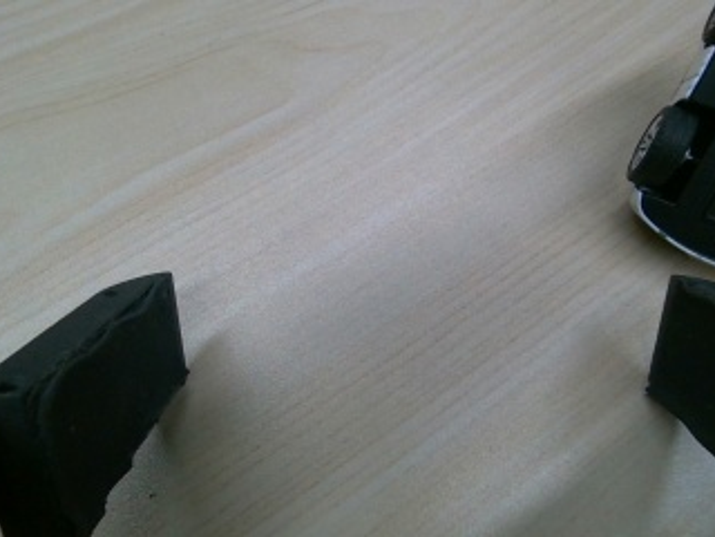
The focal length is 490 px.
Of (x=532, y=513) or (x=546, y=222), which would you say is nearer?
(x=532, y=513)

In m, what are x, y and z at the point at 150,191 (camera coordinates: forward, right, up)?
(0.119, -0.050, 0.019)

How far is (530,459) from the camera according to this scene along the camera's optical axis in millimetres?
90

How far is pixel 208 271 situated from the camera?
10.9 centimetres

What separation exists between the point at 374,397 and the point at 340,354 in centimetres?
1.1

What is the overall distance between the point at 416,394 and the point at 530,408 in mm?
23

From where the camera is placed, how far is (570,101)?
0.127 meters

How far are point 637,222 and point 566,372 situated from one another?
4.2cm

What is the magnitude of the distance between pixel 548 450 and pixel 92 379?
0.258ft

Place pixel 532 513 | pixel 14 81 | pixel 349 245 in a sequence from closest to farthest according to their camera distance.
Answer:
pixel 532 513, pixel 349 245, pixel 14 81

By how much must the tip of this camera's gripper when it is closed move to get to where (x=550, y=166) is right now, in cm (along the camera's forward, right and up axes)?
(0.5, 3.5, 3.3)

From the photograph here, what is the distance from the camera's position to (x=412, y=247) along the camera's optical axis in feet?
0.362

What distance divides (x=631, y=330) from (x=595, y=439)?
0.025m

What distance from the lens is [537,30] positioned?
13.9cm

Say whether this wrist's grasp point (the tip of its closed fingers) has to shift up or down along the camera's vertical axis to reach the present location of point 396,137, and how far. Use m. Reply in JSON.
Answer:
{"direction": "up", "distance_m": 0.041}

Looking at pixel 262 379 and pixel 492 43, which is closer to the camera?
pixel 262 379

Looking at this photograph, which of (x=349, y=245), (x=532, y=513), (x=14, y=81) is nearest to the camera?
(x=532, y=513)

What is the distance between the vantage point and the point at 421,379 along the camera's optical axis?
3.84 inches

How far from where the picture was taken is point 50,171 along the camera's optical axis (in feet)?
0.403

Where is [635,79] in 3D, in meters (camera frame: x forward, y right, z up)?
(0.130, 0.076, 0.052)

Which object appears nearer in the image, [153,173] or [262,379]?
[262,379]

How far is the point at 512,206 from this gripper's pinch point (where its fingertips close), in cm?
3.2

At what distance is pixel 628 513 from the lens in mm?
86

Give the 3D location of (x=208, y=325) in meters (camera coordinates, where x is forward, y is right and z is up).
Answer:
(0.104, -0.031, -0.012)

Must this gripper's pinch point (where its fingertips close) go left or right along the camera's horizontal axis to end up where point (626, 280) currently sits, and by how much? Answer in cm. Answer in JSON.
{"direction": "right", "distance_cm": 4.6}

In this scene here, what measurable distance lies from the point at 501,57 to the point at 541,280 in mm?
69

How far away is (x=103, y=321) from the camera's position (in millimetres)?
71
